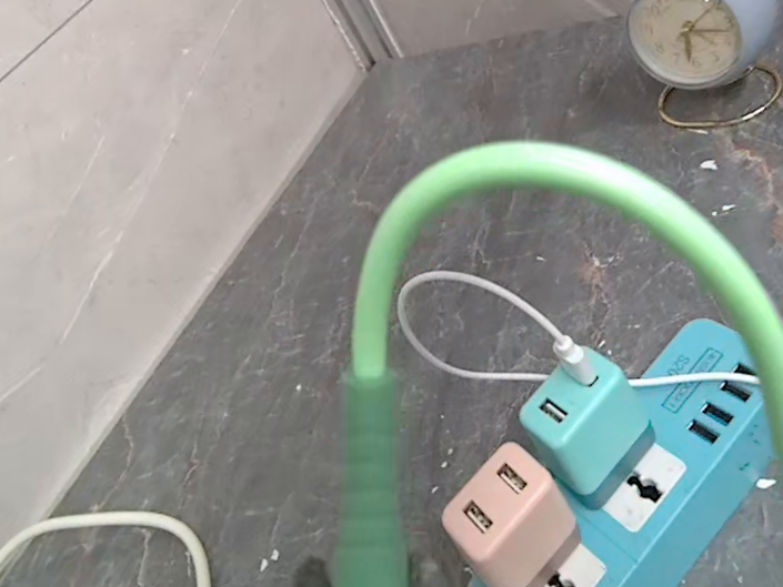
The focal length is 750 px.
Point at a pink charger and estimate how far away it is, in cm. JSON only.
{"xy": [511, 527], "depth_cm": 26.8}
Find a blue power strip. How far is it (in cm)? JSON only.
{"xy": [711, 429], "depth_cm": 30.6}
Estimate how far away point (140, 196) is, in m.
0.655
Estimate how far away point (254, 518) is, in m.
0.432
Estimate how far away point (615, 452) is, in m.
0.297
